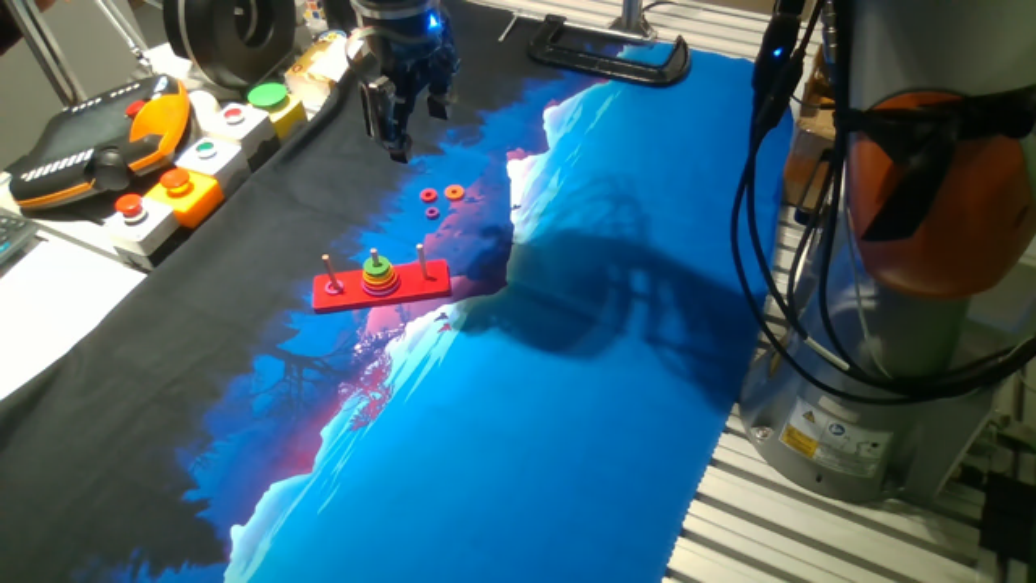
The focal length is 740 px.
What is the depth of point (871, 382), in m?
0.67
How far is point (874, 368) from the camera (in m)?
0.66
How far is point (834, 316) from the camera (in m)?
0.68
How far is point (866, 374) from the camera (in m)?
0.67
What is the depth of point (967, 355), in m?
0.67
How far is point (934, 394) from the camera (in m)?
0.67
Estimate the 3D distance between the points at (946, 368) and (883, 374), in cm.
5.6
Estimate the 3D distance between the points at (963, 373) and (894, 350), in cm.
8.1
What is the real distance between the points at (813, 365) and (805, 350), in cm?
1.5
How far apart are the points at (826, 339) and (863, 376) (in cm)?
4.5
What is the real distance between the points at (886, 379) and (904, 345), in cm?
3.4
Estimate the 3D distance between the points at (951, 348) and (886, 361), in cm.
5.7
